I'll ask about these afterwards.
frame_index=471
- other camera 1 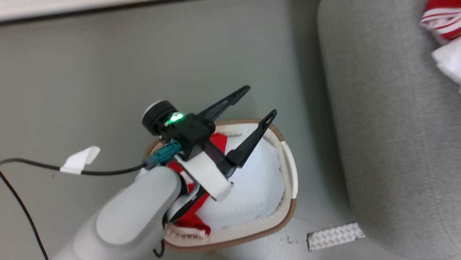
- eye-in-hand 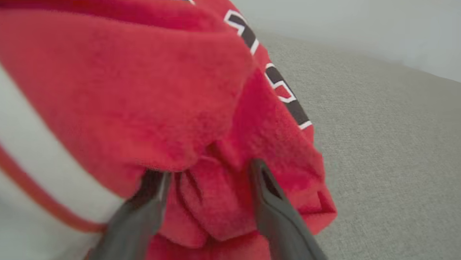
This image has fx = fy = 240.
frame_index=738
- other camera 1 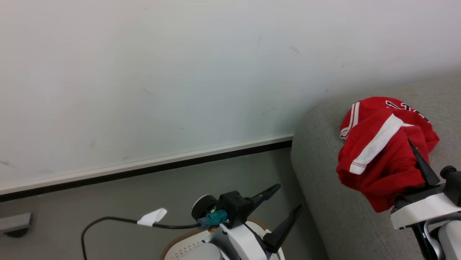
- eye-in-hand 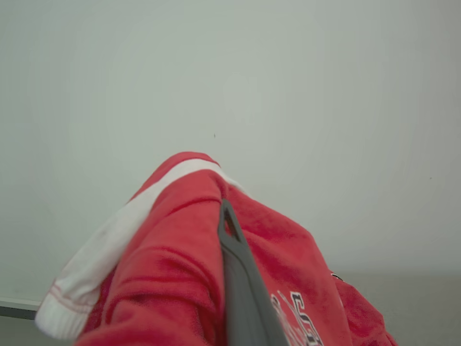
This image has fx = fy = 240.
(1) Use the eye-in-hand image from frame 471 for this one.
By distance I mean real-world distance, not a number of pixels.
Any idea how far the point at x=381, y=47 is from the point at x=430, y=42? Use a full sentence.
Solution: From the point at x=381, y=47 to the point at x=430, y=42 it is 108 mm.
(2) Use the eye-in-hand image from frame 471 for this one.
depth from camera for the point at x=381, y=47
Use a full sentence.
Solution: The camera sees the point at x=381, y=47 at a depth of 503 mm.
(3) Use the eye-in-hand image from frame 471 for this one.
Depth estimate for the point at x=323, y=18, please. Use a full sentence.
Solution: Looking through the camera, the point at x=323, y=18 is about 424 mm away.
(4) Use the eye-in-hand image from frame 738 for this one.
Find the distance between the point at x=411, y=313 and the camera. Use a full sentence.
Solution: In camera coordinates, the point at x=411, y=313 has a depth of 692 mm.
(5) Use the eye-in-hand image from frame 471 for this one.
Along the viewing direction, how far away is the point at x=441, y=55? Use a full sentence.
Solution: Looking through the camera, the point at x=441, y=55 is about 547 mm away.
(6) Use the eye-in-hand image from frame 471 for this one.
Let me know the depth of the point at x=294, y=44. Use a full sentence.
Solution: The estimated depth of the point at x=294, y=44 from the camera is 258 mm.
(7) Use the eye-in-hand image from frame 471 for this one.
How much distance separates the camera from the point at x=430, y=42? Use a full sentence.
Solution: Along the camera's viewing axis, the point at x=430, y=42 is 512 mm out.
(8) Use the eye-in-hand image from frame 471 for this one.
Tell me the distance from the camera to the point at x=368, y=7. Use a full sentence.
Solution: The distance between the lens and the point at x=368, y=7 is 422 mm.
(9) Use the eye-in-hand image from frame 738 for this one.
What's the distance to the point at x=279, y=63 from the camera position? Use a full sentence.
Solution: Looking through the camera, the point at x=279, y=63 is about 521 mm away.
